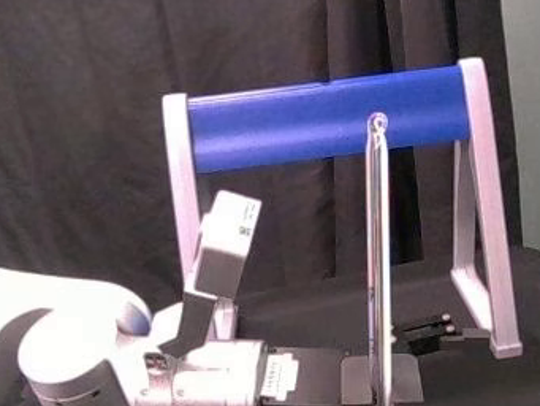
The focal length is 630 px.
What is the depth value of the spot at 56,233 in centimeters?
Estimated at 146.6 cm.
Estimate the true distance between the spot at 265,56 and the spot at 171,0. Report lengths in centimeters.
About 21.7 cm apart.
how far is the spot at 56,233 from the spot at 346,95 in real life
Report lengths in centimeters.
Approximately 106.4 cm.
